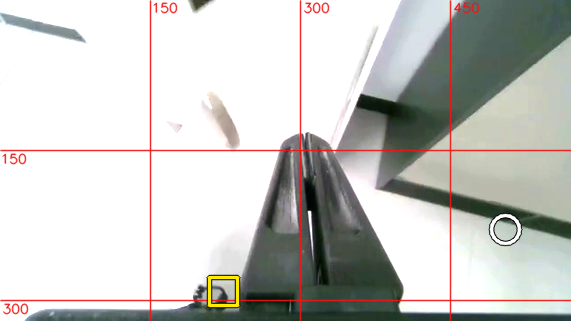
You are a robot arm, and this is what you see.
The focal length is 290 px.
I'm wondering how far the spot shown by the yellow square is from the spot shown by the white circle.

Straight line: 924 mm.

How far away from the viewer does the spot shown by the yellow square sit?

Roughly 931 mm from the viewpoint.

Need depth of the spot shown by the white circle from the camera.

It's roughly 918 mm from the lens.

